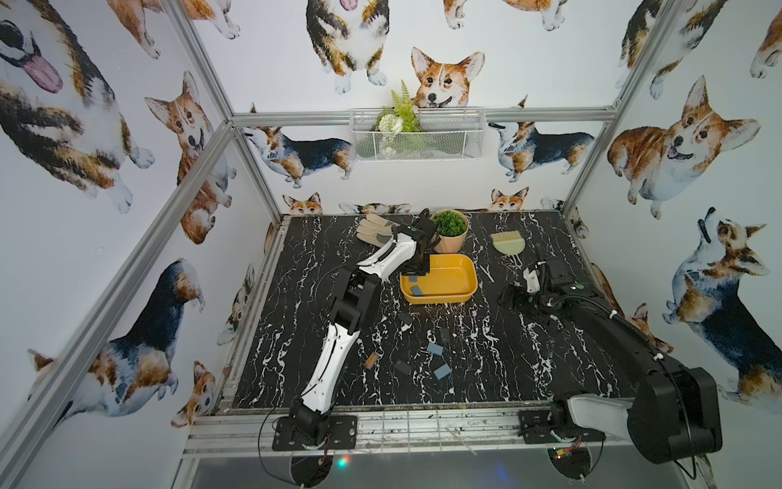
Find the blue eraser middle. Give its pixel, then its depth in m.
(434, 348), 0.891 m
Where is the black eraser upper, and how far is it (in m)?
(403, 316), 0.960 m
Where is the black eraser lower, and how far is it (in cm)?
(400, 365), 85.6 cm
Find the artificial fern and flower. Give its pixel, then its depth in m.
(398, 121), 0.833 m
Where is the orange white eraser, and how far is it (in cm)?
(372, 360), 86.5 cm
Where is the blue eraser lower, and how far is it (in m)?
(444, 370), 0.849 m
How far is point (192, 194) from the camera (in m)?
0.74
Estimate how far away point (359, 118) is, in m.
0.92
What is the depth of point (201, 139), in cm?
82.5
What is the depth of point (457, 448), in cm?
73.3
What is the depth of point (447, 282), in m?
1.04
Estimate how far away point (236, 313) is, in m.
0.98
